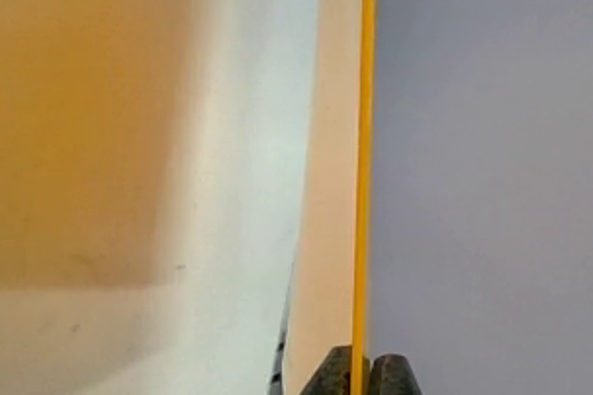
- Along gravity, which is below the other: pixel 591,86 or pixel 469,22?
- Pixel 469,22 is lower.
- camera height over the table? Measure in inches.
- The camera is at 10.2 inches.
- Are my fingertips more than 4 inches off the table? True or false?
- True
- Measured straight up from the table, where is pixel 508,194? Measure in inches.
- Its height is 5.6 inches.
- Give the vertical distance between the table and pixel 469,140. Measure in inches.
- It's 4.0 inches up.
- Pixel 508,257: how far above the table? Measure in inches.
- Its height is 6.1 inches.
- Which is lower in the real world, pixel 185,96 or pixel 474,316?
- Pixel 185,96 is lower.
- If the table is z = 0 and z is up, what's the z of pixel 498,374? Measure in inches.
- Its height is 6.8 inches.
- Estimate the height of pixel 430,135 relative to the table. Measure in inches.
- It's 2.8 inches up.
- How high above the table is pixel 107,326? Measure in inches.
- It's 0.0 inches up.
